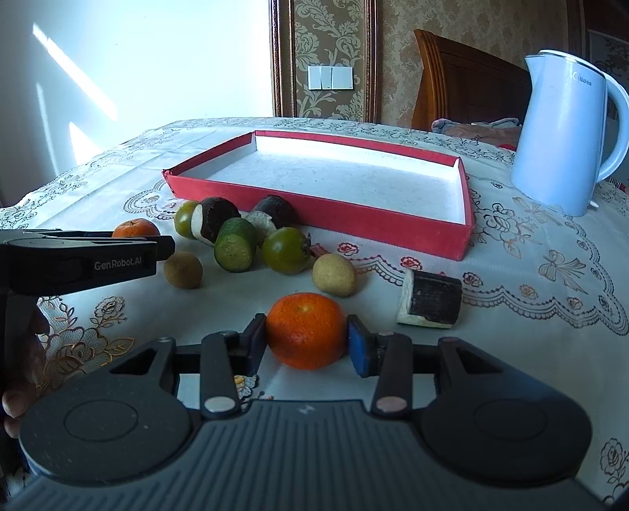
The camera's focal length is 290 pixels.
What depth does the camera see the spot at (70,225) at? Answer in m.
Answer:
0.292 meters
Depth of the spot at (115,32) minus depth of the spot at (174,256)? Answer in m.
Answer:
0.431 meters
What distance separates the spot at (474,431) from the camera? Answer in m.
Answer:
0.043 meters
How far is the spot at (208,238) from where the picture was taken? Answer in m.
Answer:
0.230 meters
